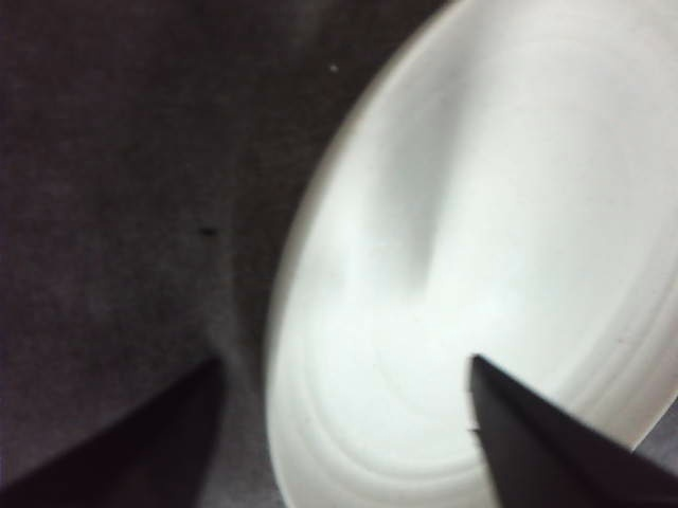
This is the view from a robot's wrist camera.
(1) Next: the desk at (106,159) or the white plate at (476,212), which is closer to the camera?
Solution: The desk is the nearer one.
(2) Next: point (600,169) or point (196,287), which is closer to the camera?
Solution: Point (196,287) is the nearer one.
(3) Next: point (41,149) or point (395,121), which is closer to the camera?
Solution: Point (41,149) is the nearer one.
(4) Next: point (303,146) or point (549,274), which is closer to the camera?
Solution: Point (303,146) is the nearer one.
